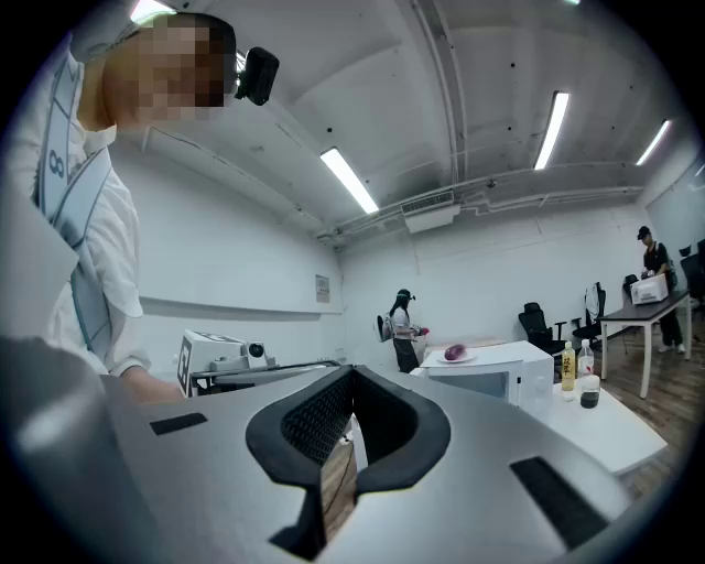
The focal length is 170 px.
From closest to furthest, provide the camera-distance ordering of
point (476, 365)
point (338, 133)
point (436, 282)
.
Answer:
point (476, 365)
point (338, 133)
point (436, 282)

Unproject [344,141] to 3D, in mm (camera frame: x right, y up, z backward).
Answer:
(-119, 1827, -1768)

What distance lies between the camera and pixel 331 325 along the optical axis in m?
3.309

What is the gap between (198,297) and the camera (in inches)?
55.32

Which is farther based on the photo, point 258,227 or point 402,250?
point 402,250

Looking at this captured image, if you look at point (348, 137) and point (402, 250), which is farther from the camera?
point (402, 250)

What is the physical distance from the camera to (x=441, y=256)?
9.699 feet

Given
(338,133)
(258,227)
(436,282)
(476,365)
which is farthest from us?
(436,282)

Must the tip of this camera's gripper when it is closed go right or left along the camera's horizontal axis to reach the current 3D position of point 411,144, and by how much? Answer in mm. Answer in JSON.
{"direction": "right", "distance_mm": 809}

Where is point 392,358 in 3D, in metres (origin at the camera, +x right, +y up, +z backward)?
(0.763, -1.473, -3.035)

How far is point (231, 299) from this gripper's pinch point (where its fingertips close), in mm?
2194

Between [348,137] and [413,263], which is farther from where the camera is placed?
[413,263]

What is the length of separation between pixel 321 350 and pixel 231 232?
2.414 metres

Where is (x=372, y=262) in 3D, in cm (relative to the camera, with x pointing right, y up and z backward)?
(42.2, 44.1, -358.7)

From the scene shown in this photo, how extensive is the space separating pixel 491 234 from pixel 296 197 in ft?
11.579

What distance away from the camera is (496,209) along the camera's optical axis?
87.43 inches

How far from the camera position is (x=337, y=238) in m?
3.525

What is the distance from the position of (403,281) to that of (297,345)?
2274 mm

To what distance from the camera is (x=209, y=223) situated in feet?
5.182

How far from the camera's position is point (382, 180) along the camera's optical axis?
8.135 ft

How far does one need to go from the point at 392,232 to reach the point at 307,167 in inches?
84.12

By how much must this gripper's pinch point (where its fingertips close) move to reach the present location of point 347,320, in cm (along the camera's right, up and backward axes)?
(-12.5, -77.1, -353.7)

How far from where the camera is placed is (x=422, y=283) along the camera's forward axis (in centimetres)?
304.7

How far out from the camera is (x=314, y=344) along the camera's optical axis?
2866 mm

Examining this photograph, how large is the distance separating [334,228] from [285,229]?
0.849 metres

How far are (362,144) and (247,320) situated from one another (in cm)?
277.3

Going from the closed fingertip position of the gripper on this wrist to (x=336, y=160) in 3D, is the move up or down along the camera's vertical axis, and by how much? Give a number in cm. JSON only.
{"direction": "up", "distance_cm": 132.2}
